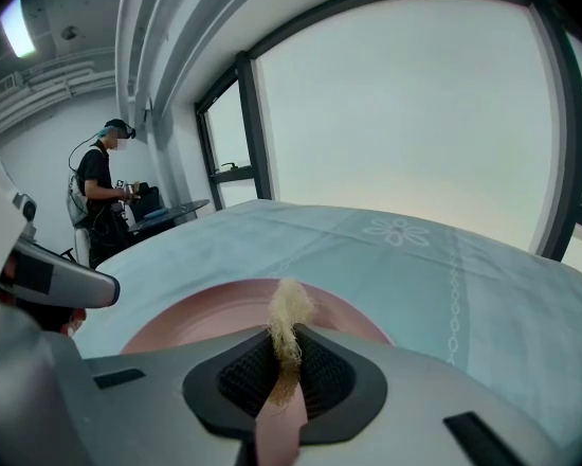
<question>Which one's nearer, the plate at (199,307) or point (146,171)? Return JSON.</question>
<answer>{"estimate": "plate at (199,307)"}</answer>
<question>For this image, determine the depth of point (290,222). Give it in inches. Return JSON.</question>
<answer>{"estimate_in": 18.2}</answer>
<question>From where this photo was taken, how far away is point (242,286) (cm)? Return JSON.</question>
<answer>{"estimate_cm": 18.8}</answer>
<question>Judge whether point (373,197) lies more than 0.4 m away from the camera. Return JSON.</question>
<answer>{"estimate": true}</answer>
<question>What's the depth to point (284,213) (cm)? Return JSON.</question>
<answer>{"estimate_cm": 55.3}</answer>
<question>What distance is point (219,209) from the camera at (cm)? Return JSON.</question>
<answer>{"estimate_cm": 186.5}</answer>
